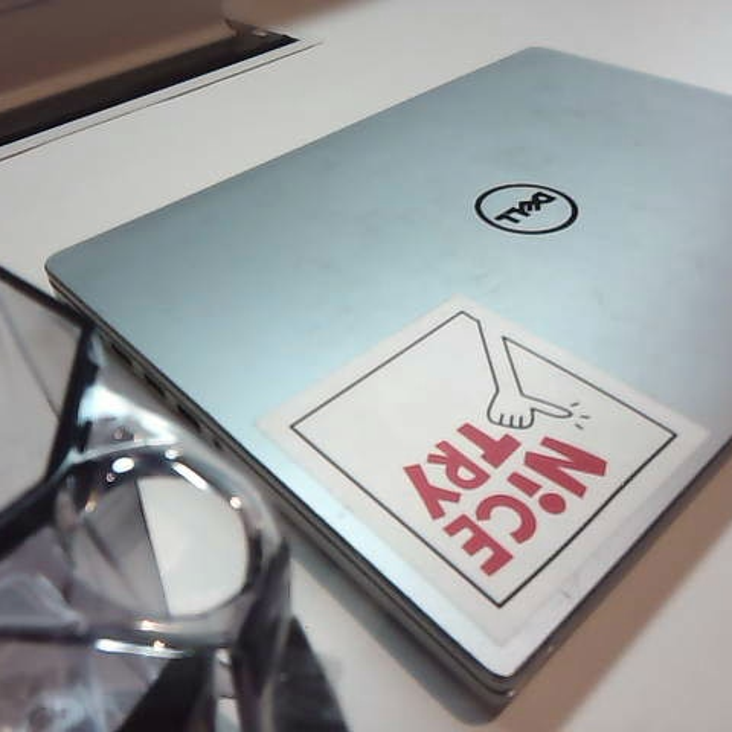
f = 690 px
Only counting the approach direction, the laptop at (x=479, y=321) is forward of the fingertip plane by 15 cm.
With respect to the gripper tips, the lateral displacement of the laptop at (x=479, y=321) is 6 cm to the right.
